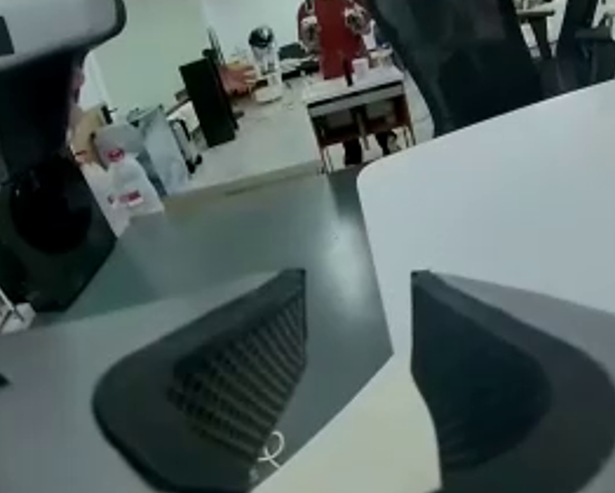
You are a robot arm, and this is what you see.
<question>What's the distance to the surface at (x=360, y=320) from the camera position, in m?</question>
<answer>Close to 1.308 m.</answer>
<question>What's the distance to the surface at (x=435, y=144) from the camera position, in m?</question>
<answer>Close to 0.433 m.</answer>
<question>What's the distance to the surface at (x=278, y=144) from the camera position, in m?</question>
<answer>Close to 3.552 m.</answer>
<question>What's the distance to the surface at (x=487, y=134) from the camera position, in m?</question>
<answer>Close to 0.405 m.</answer>
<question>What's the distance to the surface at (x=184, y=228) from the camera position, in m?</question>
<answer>Close to 2.198 m.</answer>
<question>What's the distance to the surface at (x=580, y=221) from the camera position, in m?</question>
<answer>Close to 0.248 m.</answer>
